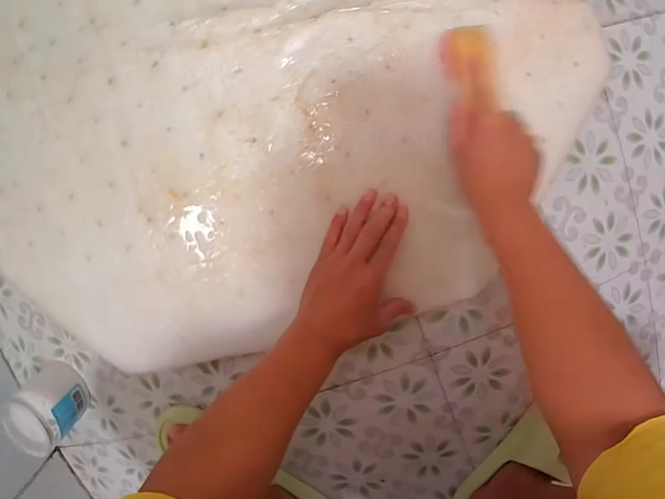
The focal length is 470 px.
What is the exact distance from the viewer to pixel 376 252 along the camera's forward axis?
442 millimetres

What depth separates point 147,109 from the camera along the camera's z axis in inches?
17.78

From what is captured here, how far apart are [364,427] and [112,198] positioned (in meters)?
0.403

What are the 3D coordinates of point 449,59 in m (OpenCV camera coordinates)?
(0.111, -0.184, 0.421)

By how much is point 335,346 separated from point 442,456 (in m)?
0.282

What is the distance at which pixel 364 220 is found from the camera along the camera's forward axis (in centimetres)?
46.2

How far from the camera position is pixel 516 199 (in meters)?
0.353

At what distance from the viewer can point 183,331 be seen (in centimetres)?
50.7

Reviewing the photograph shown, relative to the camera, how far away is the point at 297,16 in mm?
421

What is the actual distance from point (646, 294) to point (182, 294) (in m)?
0.569

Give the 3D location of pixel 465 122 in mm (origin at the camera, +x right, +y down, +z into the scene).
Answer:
(122, -117, 411)

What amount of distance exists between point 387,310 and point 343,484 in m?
0.301

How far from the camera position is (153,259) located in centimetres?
48.4

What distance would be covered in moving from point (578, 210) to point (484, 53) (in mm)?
221

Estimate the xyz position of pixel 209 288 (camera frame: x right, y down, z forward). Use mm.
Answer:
(-131, 43, 489)

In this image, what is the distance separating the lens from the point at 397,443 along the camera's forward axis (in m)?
0.573

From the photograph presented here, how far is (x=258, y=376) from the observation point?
0.376 metres

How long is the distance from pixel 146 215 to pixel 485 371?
432mm
